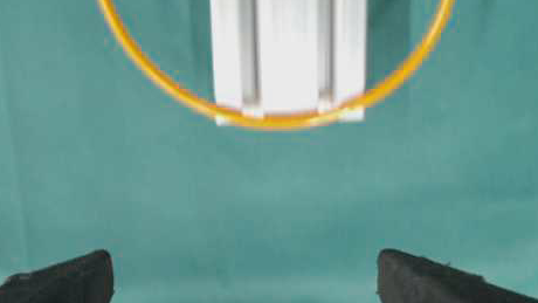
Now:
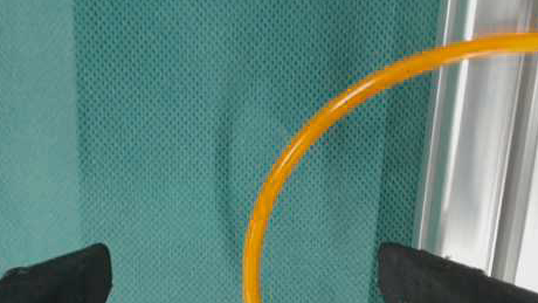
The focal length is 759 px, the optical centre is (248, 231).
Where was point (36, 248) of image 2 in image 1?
out of view
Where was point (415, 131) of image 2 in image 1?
out of view
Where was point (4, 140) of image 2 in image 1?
out of view
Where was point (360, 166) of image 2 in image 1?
out of view
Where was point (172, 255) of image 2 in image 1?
out of view
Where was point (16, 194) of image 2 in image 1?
out of view
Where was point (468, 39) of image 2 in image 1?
out of view
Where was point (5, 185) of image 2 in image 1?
out of view
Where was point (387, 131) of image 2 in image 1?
out of view
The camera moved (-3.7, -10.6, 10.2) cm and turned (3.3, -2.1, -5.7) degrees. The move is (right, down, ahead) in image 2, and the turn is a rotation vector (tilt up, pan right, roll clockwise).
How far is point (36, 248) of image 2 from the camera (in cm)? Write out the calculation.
In image 1: out of view, so can't triangulate
Depth ≈ 21.3 cm
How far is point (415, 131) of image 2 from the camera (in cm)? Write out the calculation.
In image 1: out of view, so can't triangulate
Depth ≈ 19.8 cm
